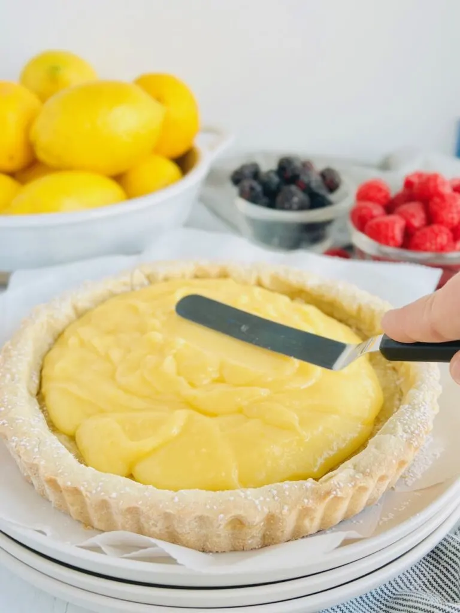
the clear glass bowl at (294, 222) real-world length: 3.3 in
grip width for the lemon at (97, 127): 2.4 in
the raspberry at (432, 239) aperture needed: 0.7 in
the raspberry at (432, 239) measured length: 1.2 in
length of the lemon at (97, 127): 3.5 in
